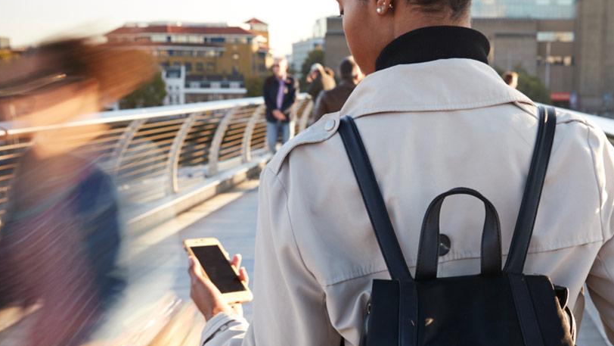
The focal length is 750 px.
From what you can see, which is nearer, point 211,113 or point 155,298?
point 155,298

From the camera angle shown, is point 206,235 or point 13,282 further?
point 206,235

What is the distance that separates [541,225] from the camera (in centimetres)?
103

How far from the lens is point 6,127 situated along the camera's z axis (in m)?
2.63

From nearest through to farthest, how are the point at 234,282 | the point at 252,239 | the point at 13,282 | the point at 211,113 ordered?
the point at 234,282 → the point at 13,282 → the point at 252,239 → the point at 211,113

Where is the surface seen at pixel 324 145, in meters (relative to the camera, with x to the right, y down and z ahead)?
(0.03, -0.04, 1.07)

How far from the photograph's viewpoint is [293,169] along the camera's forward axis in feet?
3.52

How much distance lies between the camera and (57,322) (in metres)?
2.07

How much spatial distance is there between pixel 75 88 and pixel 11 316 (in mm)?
672

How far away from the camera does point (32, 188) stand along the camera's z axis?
2.15m

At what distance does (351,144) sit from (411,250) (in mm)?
171

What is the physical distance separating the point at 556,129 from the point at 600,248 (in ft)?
0.67

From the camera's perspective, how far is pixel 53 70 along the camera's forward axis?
7.51ft

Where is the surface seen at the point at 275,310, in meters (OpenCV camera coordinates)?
(-0.04, 0.20, 1.08)

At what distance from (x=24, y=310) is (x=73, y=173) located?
39 centimetres

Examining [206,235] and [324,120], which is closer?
[324,120]

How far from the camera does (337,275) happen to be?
40.8 inches

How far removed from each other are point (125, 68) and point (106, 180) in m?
0.42

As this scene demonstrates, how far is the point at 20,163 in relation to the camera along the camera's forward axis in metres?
2.18

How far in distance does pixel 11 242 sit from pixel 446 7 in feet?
4.75

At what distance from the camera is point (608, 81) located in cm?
7465

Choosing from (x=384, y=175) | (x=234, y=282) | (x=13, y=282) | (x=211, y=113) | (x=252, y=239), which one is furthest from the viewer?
(x=211, y=113)

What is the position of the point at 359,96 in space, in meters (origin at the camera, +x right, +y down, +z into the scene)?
(0.08, -0.11, 1.12)
